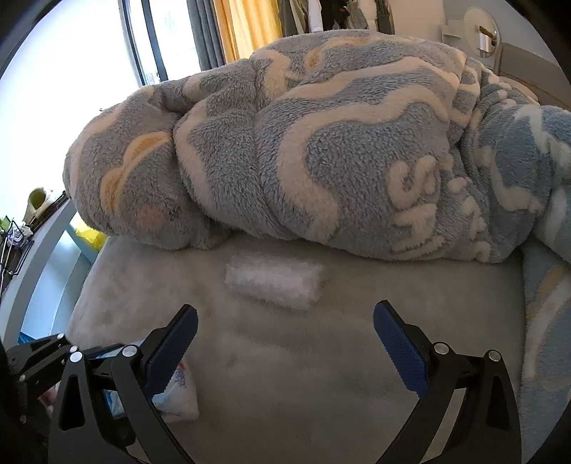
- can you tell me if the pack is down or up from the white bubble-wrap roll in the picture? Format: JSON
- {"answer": "down"}
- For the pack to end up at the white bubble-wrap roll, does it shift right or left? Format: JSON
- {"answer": "right"}
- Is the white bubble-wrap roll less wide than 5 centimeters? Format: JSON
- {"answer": true}
